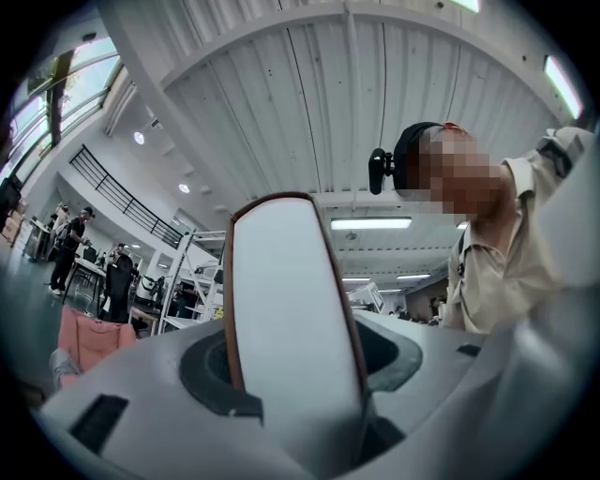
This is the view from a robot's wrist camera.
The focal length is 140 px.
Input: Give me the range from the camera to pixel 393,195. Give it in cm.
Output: 181.3 cm.
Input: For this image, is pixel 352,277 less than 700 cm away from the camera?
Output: Yes.
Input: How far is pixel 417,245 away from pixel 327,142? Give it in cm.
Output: 337.5 cm.
